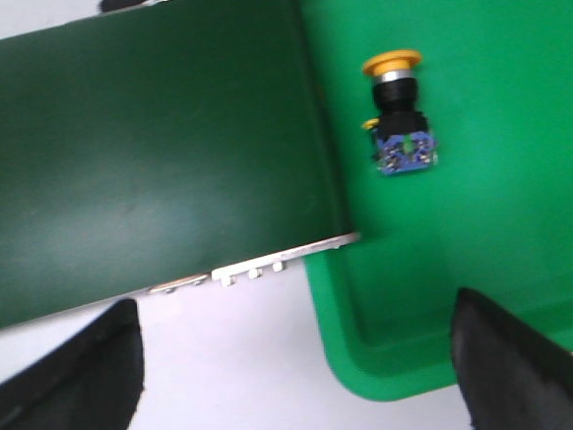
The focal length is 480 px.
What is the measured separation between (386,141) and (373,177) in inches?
1.29

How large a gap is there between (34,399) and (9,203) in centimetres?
21.8

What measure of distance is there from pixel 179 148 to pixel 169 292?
4.18 inches

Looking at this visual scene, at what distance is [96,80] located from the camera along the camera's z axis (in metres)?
0.269

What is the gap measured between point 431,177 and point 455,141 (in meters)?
0.031

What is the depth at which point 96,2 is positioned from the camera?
0.344m

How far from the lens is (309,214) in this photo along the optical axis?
26.2cm

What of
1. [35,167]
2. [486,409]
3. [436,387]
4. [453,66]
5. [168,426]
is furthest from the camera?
[453,66]

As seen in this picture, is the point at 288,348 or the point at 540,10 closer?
the point at 288,348

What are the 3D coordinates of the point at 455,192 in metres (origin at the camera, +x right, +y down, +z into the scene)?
(0.116, -0.016, 0.331)

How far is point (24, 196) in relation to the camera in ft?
0.855

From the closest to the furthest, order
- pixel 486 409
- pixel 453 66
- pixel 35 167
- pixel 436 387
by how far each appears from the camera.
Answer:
pixel 486 409 < pixel 35 167 < pixel 436 387 < pixel 453 66

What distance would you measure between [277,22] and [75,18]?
160 mm

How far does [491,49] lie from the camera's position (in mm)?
345

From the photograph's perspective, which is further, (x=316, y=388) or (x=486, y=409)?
(x=316, y=388)

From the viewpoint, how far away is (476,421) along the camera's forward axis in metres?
0.104

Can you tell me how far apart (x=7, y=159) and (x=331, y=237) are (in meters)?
0.178

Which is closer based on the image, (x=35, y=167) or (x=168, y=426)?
(x=35, y=167)

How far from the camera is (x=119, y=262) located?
258 mm

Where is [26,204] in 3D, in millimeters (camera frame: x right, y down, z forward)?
(-137, -6, 260)

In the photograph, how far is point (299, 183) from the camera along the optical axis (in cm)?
26.4

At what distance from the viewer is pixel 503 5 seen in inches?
13.75

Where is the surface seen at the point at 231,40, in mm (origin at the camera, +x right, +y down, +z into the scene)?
(-31, -99, 272)
